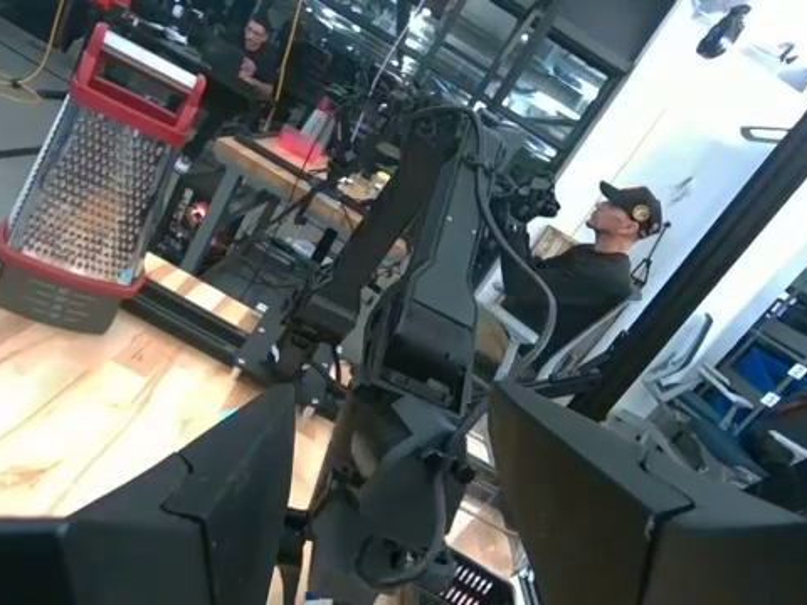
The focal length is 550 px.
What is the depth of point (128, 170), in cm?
55.4
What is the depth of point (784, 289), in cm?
399.2
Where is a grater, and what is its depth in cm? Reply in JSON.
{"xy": [74, 232], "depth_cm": 56.4}
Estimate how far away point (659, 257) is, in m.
4.144
